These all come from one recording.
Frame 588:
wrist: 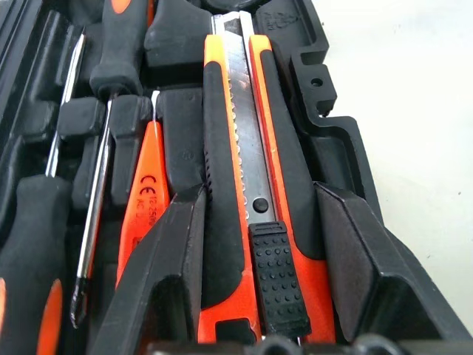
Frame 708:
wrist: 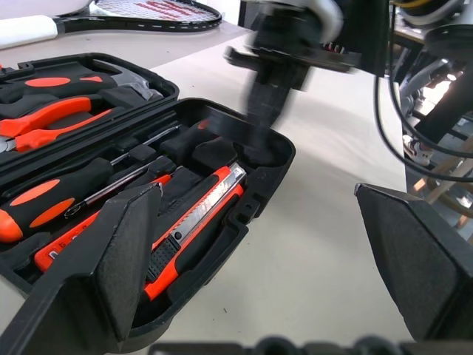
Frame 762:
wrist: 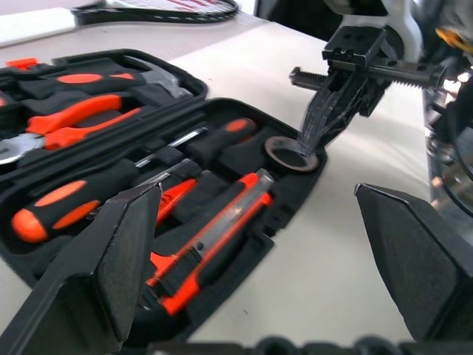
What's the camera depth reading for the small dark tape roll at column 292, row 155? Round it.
27 cm.
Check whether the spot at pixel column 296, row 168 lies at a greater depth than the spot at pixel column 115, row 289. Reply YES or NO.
YES.
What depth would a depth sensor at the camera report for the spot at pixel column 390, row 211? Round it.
8 cm.
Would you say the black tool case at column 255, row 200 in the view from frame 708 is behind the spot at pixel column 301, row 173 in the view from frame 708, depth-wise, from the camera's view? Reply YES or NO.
NO.
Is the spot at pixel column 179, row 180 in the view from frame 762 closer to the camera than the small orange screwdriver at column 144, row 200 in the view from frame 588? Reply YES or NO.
NO.
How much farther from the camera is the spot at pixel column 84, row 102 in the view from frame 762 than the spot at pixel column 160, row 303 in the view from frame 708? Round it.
9 cm.
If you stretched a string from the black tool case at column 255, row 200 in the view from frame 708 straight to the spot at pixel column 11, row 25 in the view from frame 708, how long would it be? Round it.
36 cm.
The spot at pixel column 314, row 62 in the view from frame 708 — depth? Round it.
21 cm.
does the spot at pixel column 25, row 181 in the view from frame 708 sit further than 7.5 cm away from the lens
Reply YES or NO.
YES.
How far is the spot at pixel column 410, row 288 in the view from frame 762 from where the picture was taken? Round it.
7 cm.
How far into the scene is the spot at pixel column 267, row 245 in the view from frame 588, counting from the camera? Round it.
9 cm.
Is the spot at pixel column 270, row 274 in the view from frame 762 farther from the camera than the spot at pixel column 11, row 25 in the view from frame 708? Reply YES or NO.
NO.
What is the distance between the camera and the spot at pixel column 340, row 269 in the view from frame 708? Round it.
21 cm.
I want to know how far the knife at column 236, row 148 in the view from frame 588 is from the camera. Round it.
11 cm.
